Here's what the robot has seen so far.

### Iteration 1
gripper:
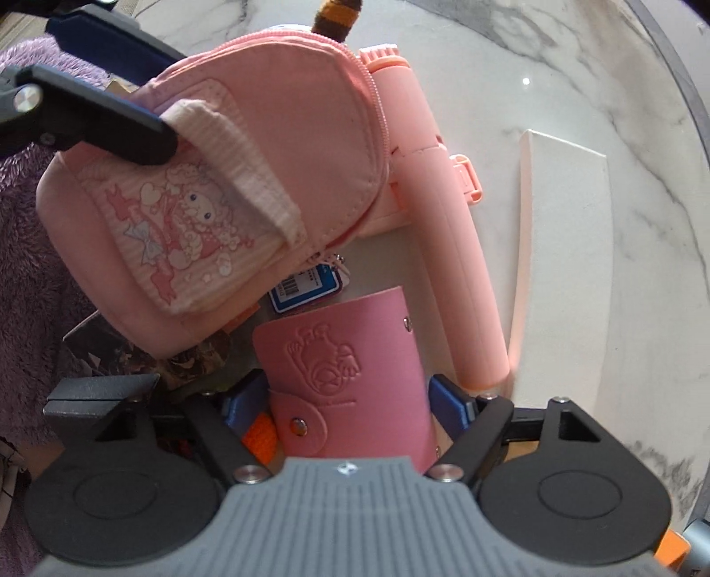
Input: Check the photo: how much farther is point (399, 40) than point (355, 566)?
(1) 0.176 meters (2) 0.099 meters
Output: (1)
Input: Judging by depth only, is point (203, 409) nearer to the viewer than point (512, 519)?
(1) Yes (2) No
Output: (2)
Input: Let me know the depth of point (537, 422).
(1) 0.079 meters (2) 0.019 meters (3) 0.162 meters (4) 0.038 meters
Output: (1)
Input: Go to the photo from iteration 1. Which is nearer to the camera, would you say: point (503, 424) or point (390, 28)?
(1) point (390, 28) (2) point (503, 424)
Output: (2)

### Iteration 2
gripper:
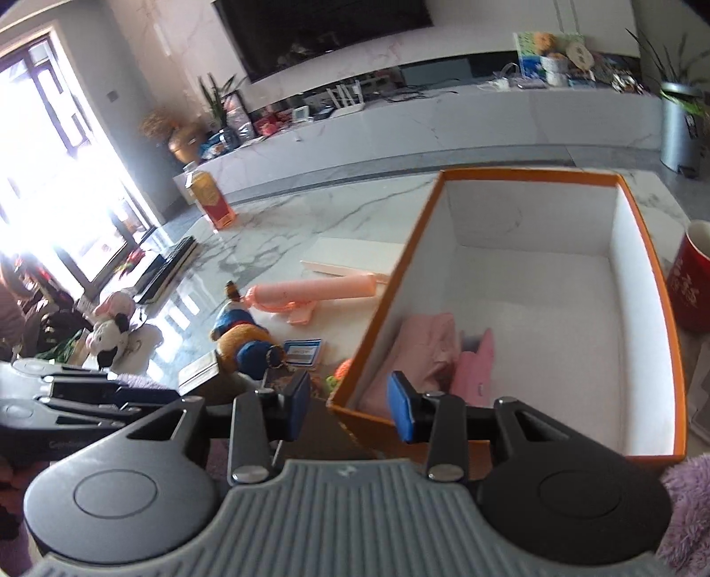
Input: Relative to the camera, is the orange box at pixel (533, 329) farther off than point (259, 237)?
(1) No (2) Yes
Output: (1)
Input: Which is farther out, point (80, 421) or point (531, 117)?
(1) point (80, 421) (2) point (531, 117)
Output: (2)
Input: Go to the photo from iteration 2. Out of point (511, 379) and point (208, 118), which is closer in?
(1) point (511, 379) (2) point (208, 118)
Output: (1)
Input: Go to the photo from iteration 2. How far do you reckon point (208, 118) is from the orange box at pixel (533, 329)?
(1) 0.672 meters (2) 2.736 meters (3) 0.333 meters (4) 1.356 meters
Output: (2)
